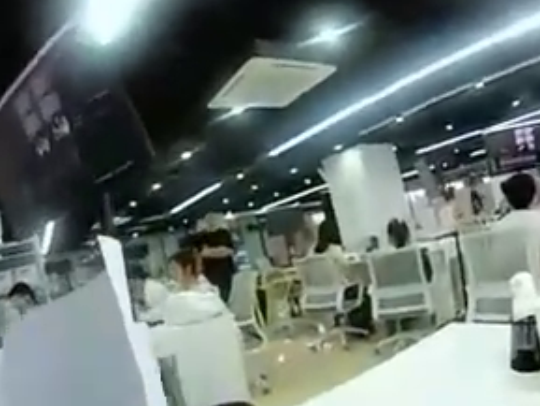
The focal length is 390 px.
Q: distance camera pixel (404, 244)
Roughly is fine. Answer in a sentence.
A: Pixel (404, 244) sits 290 cm from the camera.
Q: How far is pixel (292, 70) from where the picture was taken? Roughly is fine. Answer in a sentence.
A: By my estimate, pixel (292, 70) is 323 cm from the camera.
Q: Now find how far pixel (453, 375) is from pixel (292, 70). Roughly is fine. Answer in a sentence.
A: The Euclidean distance from pixel (292, 70) to pixel (453, 375) measures 293 cm.
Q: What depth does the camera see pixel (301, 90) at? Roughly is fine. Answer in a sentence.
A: Measured from the camera, pixel (301, 90) is 374 cm away.
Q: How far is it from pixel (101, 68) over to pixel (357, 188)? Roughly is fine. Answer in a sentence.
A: The distance separating pixel (101, 68) and pixel (357, 188) is roughly 588 cm.
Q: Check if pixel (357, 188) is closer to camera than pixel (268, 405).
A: no
